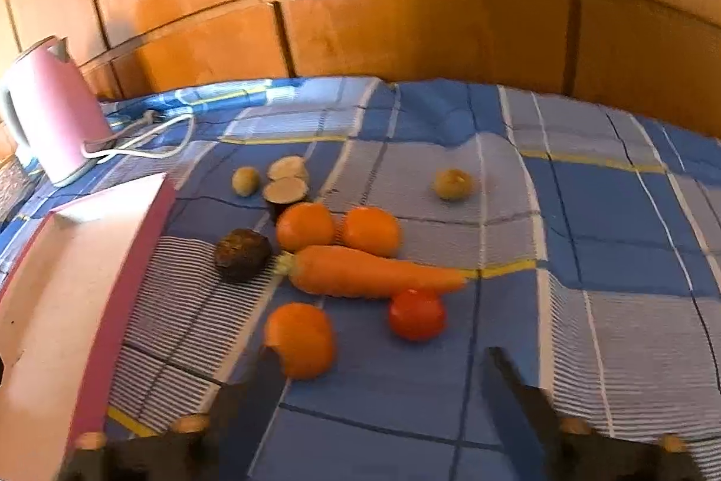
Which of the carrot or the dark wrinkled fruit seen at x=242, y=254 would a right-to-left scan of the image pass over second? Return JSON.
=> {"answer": "the dark wrinkled fruit"}
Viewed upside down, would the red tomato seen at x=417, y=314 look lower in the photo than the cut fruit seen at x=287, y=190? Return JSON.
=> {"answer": "no"}
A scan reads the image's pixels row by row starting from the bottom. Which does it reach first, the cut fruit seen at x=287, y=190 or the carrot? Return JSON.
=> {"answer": "the carrot"}
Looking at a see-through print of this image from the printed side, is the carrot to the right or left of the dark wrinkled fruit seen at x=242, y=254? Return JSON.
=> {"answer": "right"}
